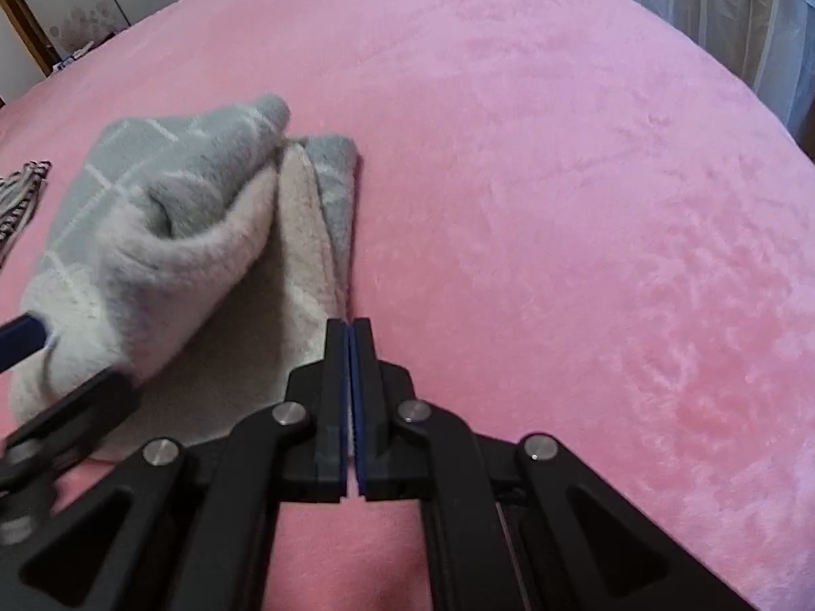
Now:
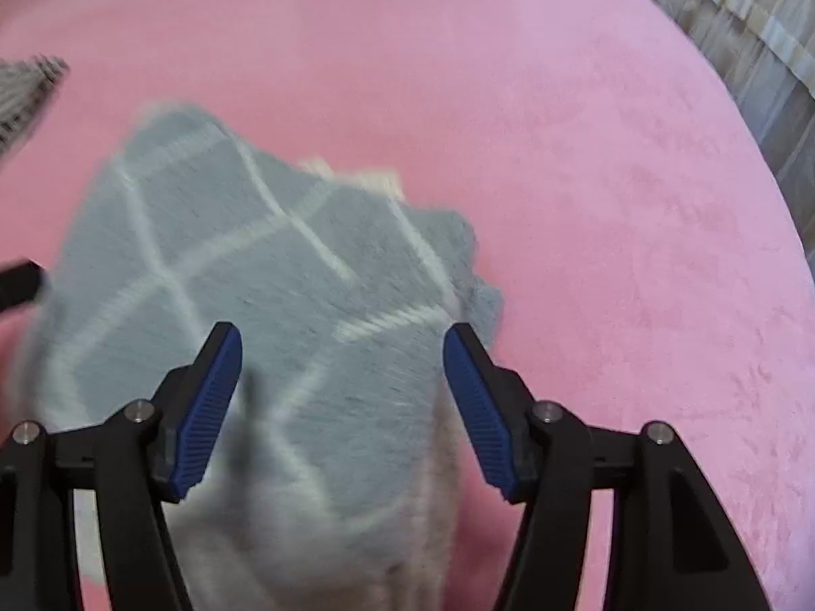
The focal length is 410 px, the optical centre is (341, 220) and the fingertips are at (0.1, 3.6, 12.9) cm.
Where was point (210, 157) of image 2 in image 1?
[129, 129]
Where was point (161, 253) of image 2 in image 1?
[108, 179]
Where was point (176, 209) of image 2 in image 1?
[113, 160]
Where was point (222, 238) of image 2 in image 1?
[142, 161]
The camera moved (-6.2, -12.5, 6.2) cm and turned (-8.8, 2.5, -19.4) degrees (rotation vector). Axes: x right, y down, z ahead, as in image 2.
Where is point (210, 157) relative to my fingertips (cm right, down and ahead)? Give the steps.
Match in image 1: (129, 129)
Lens distortion: too large to triangulate
Depth by eye ≈ 19.4 cm
Right of the camera ≈ -6.5 cm
Down from the camera ≈ -3.1 cm
From the fingertips = (right, down, depth) - fingertips = (-6.5, -3.1, 19.4) - (0.1, 3.6, 12.9) = (-6.6, -6.7, 6.5) cm
Between the fingers? no
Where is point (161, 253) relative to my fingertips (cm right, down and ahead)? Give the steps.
Match in image 1: (108, 179)
Lens distortion: too large to triangulate
Depth by eye ≈ 16.0 cm
Right of the camera ≈ -7.6 cm
Down from the camera ≈ 1.4 cm
From the fingertips = (right, down, depth) - fingertips = (-7.6, 1.4, 16.0) - (0.1, 3.6, 12.9) = (-7.7, -2.2, 3.1) cm
Between the fingers? no
